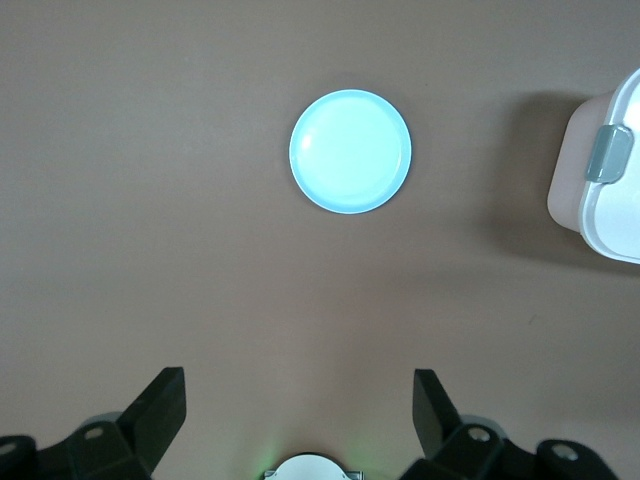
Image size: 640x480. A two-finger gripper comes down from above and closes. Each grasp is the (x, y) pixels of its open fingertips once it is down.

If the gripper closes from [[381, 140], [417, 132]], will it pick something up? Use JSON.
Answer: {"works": true}

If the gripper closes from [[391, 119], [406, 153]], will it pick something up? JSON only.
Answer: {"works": false, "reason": "too_narrow"}

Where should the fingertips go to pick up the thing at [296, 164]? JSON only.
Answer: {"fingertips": [[279, 155], [319, 151]]}

